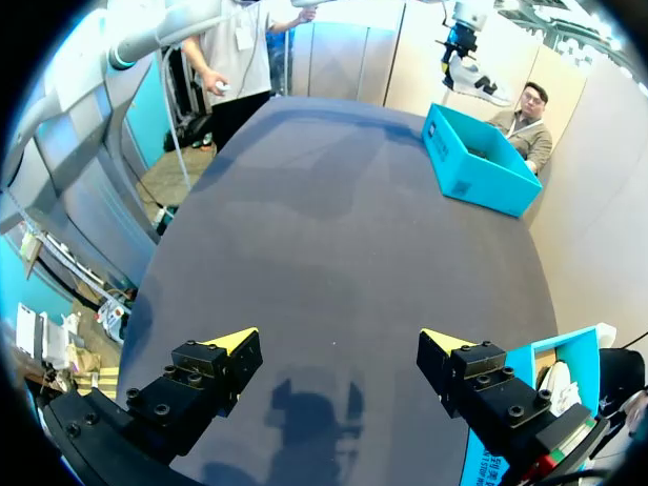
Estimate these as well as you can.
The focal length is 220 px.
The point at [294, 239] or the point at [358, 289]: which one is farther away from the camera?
the point at [294, 239]
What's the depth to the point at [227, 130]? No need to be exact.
96cm
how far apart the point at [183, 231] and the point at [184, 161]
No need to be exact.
200cm
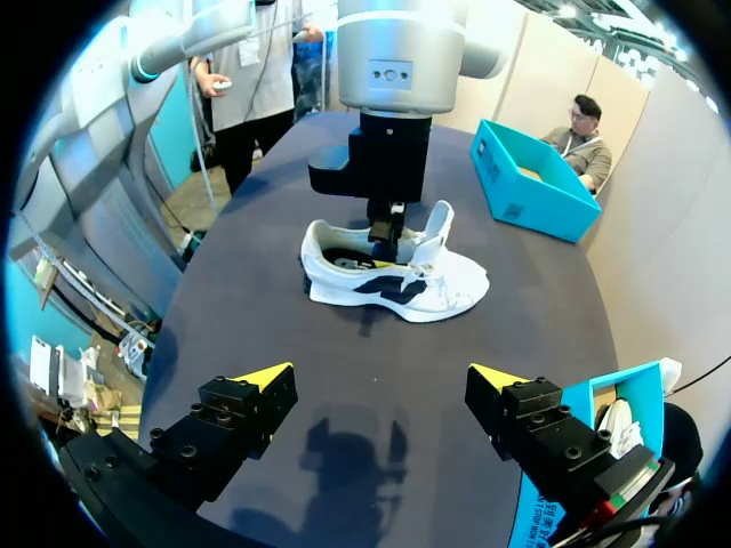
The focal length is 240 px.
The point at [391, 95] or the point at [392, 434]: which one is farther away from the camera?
the point at [392, 434]
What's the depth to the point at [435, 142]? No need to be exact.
73cm
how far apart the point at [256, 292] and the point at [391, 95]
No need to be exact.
35cm
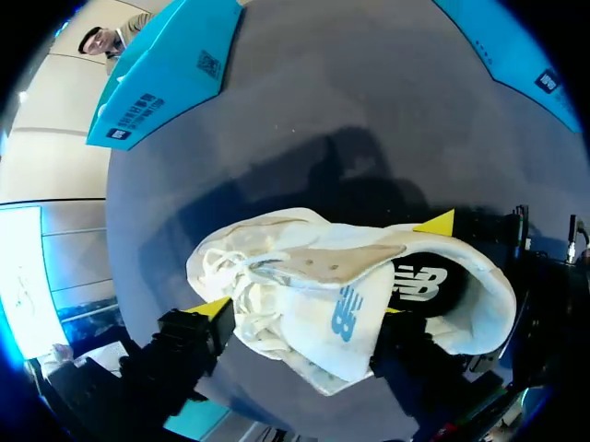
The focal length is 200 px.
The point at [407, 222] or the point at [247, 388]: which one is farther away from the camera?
the point at [247, 388]
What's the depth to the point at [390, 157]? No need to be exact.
16cm
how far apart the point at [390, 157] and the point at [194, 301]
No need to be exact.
34cm
